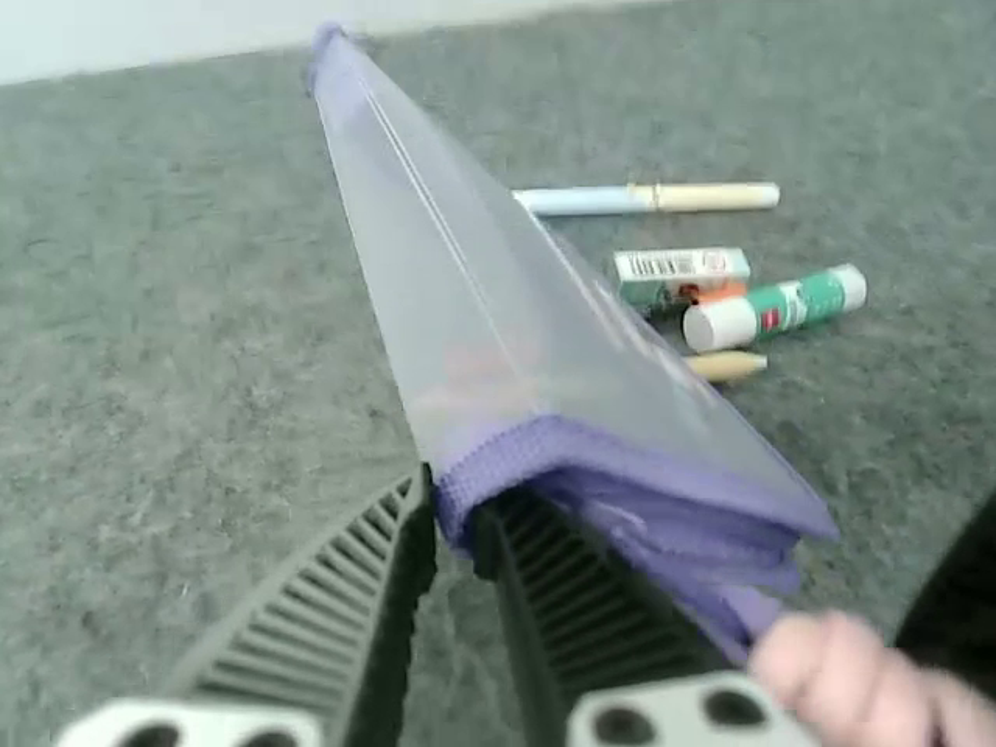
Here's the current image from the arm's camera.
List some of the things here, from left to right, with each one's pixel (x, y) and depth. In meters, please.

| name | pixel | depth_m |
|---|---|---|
| blue and yellow pen | [568, 201] | 0.336 |
| boxed eraser | [649, 280] | 0.295 |
| green glue stick | [761, 313] | 0.283 |

